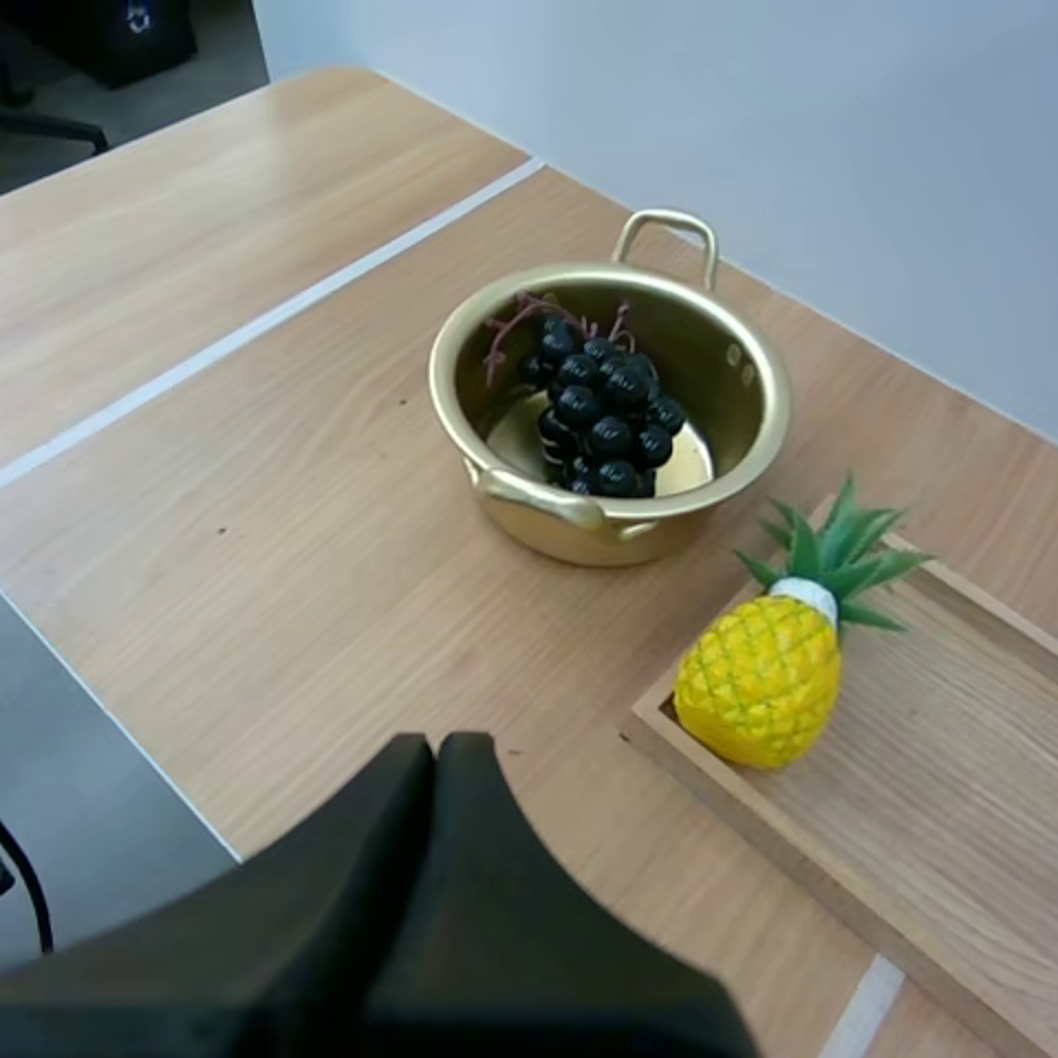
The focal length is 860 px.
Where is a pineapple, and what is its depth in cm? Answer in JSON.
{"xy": [759, 677], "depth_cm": 31.1}
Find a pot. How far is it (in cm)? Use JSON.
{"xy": [719, 369], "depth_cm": 43.9}
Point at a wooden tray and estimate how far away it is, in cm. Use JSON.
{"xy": [1008, 821], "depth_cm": 34.3}
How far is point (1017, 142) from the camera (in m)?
0.406
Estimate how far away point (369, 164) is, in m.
0.608
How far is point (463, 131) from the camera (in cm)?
64.0
